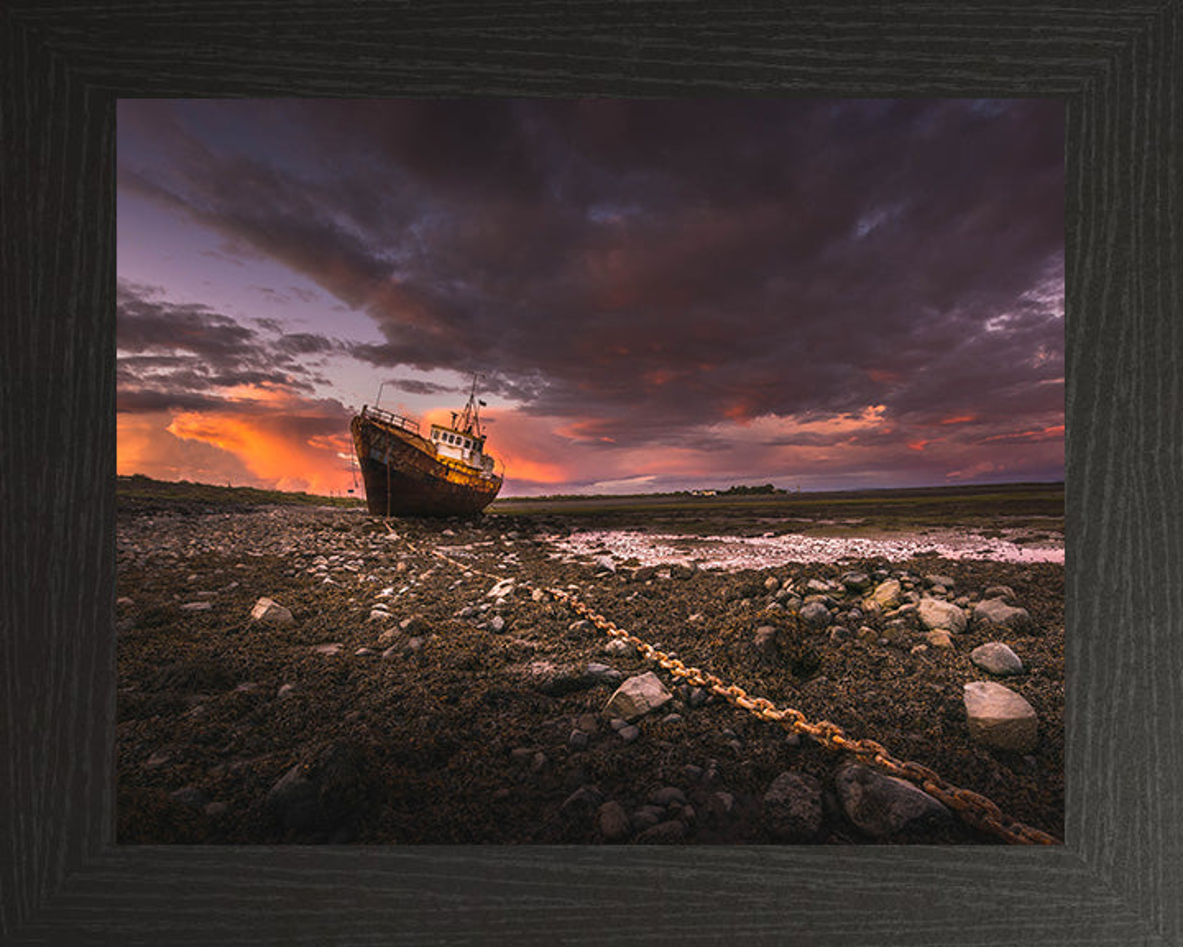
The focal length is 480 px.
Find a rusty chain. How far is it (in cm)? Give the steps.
Location: (817, 730)
Edge pixels: (408, 543), (1058, 844)
Size in the image = sqrt((1058 - 408)**2 + (844 - 543)**2) = 716 px
Real size ~ 700.0 cm
Distance from the camera = focal length * real size / size in the image = 480 * 700.0 / 716 = 469.3 cm
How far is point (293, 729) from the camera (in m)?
5.047
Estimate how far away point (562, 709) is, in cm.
530.6
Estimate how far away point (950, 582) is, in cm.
633.8
